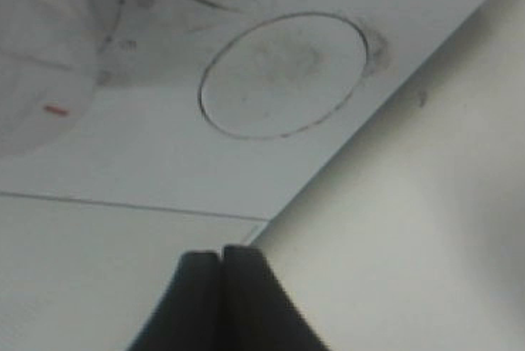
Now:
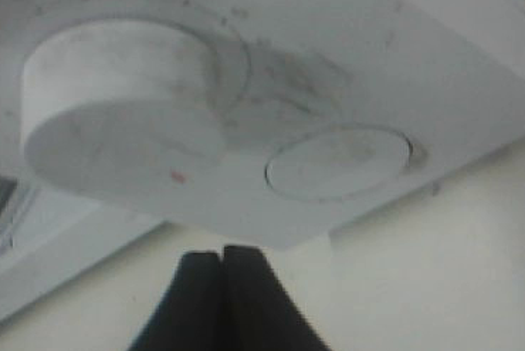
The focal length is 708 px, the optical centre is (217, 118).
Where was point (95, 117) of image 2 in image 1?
out of view
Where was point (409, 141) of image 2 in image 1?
[356, 26]
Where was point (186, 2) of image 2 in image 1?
out of view
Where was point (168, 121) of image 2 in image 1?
out of view
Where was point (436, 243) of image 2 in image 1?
[437, 160]
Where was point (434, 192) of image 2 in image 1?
[421, 104]
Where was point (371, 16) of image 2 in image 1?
out of view
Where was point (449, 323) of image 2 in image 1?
[473, 245]
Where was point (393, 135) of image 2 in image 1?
[334, 21]
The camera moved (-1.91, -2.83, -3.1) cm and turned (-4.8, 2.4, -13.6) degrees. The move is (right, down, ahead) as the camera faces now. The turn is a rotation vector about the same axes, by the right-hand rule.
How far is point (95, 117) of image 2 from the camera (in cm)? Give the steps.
Match in image 1: out of view, so can't triangulate
Depth by eye ≈ 11.7 cm
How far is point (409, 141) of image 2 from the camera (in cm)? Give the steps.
Match in image 1: (356, 26)
Lens distortion: small
Corrected for the turn = (356, 26) rotated by (4.8, -2.4, 13.6) degrees = (352, -1)
Shift in y = -1 - 141 = -142 px
Pixels from centre = -1 - 118 = -119 px
Depth = (focal length × move down - pixels from centre × move ahead) / shift = (708 × (-2.83) - (-119) × (-3.1)) / (-142) = (-2003.64 - 368.9) / (-142) = -2372.54 / (-142) = 16.7 cm
